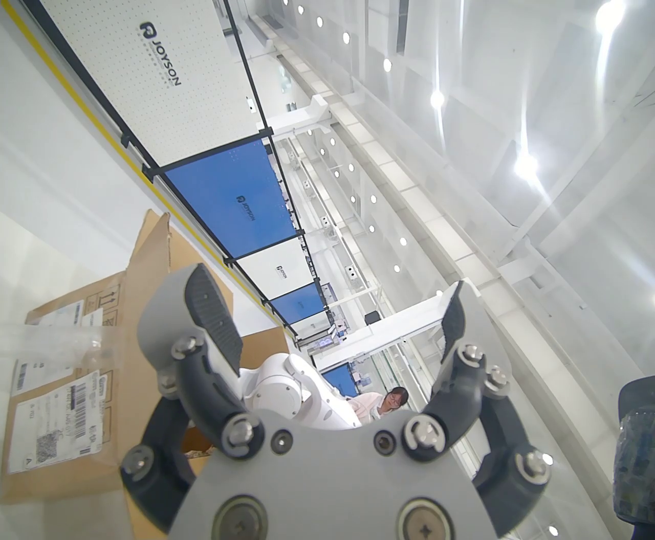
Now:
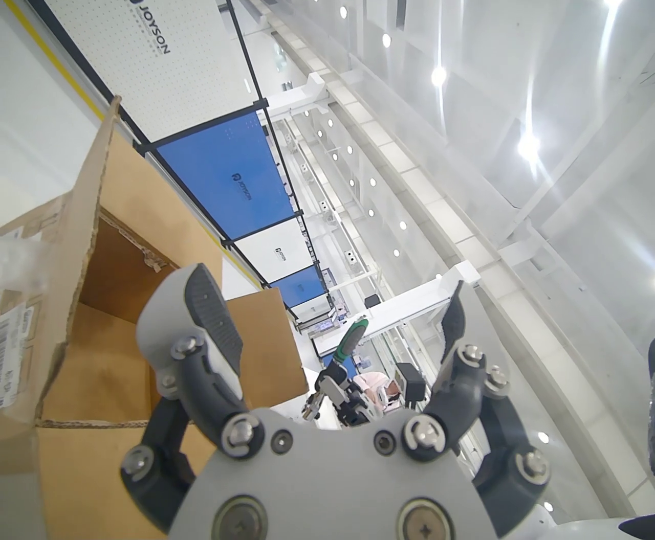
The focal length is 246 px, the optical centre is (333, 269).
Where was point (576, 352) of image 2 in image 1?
[578, 370]
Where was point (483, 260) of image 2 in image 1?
[483, 277]
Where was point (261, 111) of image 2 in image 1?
[266, 138]
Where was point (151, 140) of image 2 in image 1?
[160, 164]
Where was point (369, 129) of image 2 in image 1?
[370, 149]
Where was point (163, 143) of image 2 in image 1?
[171, 167]
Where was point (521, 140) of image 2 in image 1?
[517, 161]
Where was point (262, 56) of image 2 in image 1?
[267, 78]
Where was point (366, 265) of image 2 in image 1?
[367, 280]
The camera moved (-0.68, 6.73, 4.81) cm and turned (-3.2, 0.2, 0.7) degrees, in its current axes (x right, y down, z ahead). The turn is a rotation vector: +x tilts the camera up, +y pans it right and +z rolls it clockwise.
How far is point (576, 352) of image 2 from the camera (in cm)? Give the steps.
Match in image 1: (578, 370)
Lens distortion: too large to triangulate
Estimated depth ≈ 666.5 cm
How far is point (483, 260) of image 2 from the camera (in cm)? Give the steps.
Match in image 1: (483, 277)
Lens distortion: small
Corrected for the turn = (483, 277) rotated by (3.2, -0.2, -0.7) degrees = (482, 261)
Parallax in x = 482 - 483 = -1 px, too small to triangulate
Estimated depth ≈ 838.0 cm
